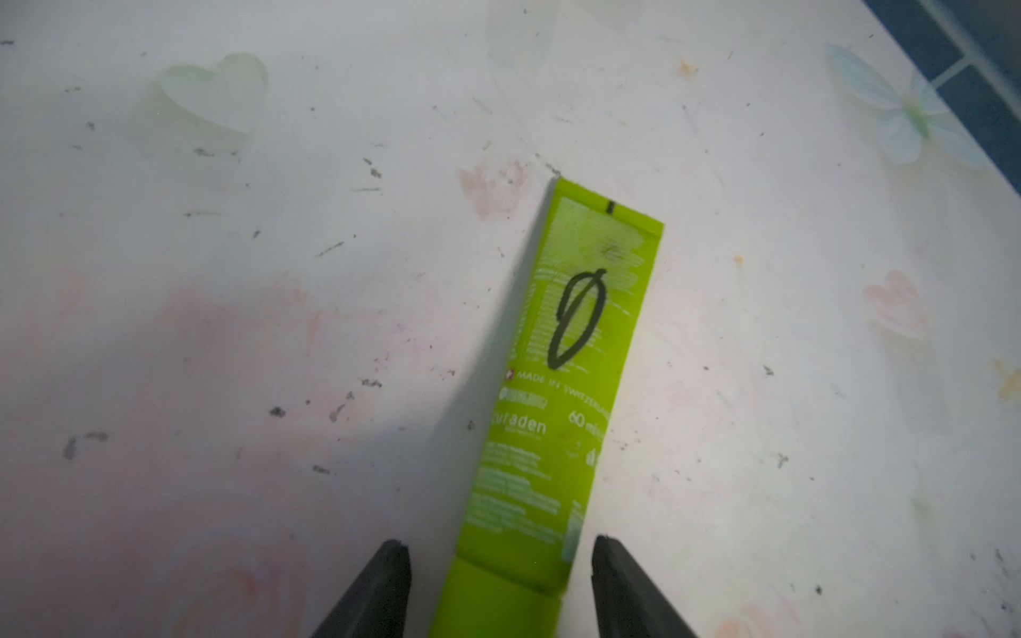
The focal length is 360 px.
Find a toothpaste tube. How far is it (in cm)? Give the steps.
Location: (569, 354)
Opposite edges: (495, 408), (604, 438)
Size in the image = √((604 - 495)² + (438 - 408)²) = 113 px
Physical size ≈ 3.4 cm
Depth = focal length × physical size / size in the image = 360 × 3.4 / 113 = 10.8 cm
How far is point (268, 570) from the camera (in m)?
0.091
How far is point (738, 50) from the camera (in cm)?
19.3
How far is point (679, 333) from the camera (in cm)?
13.6
